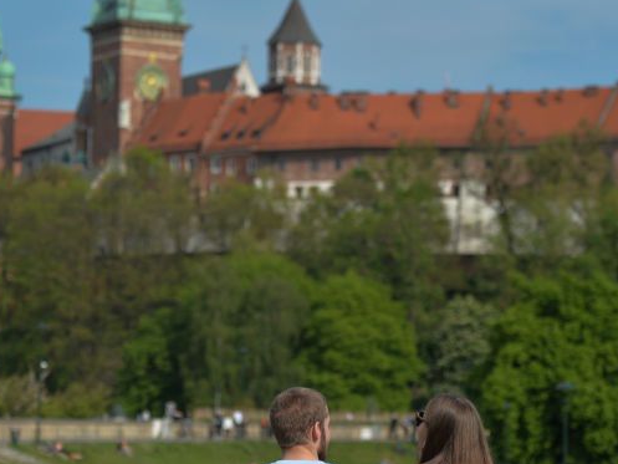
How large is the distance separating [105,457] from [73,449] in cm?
102

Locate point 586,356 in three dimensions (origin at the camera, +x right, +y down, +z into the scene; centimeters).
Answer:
(919, 412, 7402)

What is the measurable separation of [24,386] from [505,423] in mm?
16038

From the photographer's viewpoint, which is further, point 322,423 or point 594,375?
point 594,375

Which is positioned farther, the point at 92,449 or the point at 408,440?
the point at 408,440

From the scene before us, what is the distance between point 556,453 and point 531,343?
18.3 feet

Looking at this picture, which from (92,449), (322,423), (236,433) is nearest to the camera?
(322,423)

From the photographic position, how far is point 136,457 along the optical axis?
64.0 m

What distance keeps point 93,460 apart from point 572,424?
17.2 metres

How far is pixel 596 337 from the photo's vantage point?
75649 millimetres

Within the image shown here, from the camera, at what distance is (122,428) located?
70.1m

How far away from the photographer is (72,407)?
251 ft

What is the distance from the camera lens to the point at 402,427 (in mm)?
79125

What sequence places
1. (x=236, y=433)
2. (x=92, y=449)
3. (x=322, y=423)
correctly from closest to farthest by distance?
(x=322, y=423), (x=92, y=449), (x=236, y=433)

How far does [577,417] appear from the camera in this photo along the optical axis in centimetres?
7105

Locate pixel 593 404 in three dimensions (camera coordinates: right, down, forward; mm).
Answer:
(9021, 5475, 70743)

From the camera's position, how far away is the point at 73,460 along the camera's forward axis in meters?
60.6

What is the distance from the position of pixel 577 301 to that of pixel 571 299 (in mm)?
370

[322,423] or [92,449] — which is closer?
[322,423]

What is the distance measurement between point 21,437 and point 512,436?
1596 centimetres

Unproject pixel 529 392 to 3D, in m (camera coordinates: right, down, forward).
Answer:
(7.17, 5.23, 72.76)

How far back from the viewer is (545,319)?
254ft

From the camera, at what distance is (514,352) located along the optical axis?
7547 centimetres
